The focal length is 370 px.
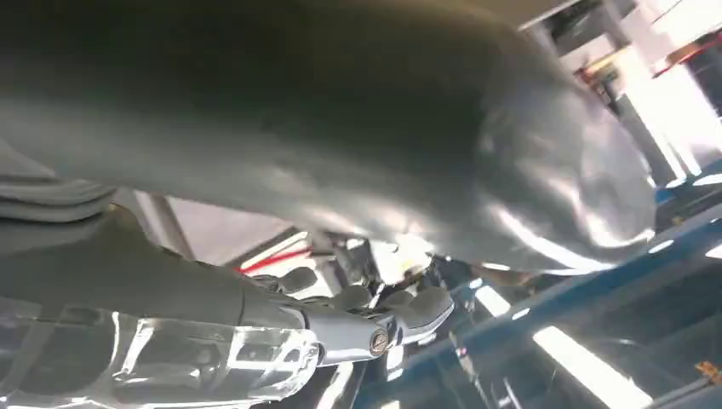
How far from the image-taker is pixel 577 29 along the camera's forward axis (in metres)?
2.32

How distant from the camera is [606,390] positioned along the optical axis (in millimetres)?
2163

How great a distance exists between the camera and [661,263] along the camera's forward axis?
3.43m

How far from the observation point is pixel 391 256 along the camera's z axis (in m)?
1.98

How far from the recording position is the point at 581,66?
2.36 metres

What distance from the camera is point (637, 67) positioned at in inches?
96.10

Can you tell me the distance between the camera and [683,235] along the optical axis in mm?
3352

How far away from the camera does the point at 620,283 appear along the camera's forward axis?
3.46 m

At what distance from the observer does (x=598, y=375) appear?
2351 millimetres
